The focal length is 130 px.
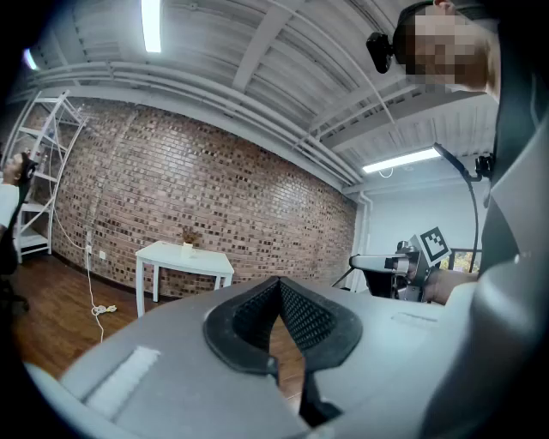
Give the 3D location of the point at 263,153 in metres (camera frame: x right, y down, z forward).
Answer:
(-0.182, -0.972, 1.841)

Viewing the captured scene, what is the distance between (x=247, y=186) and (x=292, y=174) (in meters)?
0.816

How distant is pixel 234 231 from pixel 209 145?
118.5cm

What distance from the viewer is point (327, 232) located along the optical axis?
2.509 m

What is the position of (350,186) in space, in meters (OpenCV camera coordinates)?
(1.738, -0.713, 2.736)

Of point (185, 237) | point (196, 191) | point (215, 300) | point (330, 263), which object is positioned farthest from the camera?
point (330, 263)

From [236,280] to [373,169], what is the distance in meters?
2.637

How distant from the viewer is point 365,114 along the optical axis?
1.347 metres

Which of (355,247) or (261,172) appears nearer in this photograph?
(261,172)

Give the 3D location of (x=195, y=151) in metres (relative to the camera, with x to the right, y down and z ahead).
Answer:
(-1.005, -0.821, 1.363)

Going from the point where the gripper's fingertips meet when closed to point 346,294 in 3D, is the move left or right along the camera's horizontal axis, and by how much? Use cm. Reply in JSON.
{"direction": "right", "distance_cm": 3.8}

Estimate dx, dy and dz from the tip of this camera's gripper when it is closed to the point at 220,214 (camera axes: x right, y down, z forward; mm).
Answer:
(-698, -81, 1420)

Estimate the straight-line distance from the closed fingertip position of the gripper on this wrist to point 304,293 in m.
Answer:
0.037

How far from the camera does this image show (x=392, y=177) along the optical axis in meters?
2.002

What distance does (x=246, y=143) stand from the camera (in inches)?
67.15

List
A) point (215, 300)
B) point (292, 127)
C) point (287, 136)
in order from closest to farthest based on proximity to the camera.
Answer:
point (215, 300) → point (292, 127) → point (287, 136)

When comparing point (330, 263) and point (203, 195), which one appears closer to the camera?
point (203, 195)

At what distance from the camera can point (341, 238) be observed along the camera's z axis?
278.0 centimetres

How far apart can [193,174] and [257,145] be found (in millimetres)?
1012

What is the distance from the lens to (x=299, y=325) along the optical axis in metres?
0.071

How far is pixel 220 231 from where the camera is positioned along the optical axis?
1.523m

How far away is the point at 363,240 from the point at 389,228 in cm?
64.9

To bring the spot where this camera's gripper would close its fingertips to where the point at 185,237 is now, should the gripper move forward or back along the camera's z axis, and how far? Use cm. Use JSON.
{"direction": "forward", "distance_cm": 105.0}

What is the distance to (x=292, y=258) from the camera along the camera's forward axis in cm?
205.4

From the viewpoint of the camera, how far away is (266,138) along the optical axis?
1.860 m

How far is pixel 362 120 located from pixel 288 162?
133.7cm

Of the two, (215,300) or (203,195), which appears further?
(203,195)
